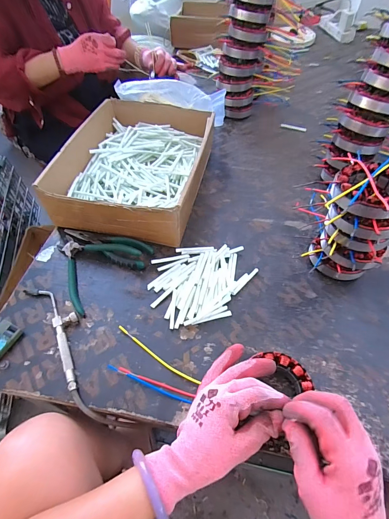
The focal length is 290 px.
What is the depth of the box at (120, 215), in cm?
58.2
